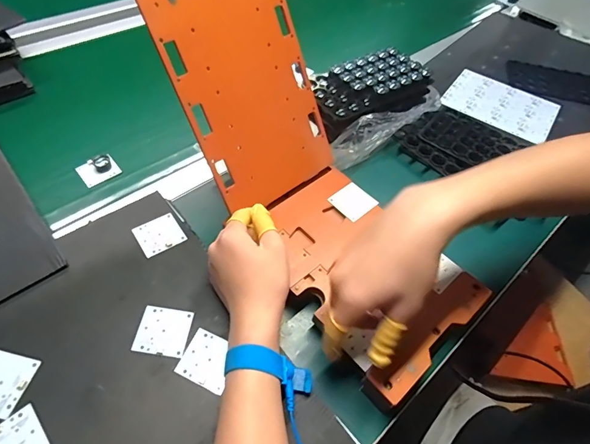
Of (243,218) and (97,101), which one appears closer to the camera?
(243,218)

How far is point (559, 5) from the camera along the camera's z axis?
817mm

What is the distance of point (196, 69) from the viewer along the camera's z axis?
0.35 meters

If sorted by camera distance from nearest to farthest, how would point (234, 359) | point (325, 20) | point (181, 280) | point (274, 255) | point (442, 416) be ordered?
point (234, 359) → point (274, 255) → point (181, 280) → point (442, 416) → point (325, 20)

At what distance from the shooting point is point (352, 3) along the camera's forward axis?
1471 mm

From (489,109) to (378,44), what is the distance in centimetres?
108.1

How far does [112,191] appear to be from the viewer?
0.48 metres

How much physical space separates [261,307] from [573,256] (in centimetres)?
139.2

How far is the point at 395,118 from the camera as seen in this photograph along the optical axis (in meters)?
0.52

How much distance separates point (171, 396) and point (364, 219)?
269mm

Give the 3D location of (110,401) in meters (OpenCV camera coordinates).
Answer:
(-0.156, 0.151, 0.310)

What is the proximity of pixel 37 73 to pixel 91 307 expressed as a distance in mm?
469

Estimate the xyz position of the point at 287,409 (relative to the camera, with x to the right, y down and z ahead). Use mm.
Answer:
(-6, 152, 308)

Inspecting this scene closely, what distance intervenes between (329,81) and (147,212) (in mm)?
314

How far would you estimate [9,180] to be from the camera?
0.41m

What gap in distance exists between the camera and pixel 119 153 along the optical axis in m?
0.52

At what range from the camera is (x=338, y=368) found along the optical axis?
1.230ft

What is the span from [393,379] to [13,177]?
0.46 meters

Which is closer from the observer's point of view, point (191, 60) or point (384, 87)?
point (191, 60)

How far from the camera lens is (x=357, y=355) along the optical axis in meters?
0.35

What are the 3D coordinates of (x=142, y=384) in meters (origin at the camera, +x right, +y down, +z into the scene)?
(-0.133, 0.141, 0.322)

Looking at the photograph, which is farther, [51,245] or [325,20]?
[325,20]

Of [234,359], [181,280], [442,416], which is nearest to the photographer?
[234,359]
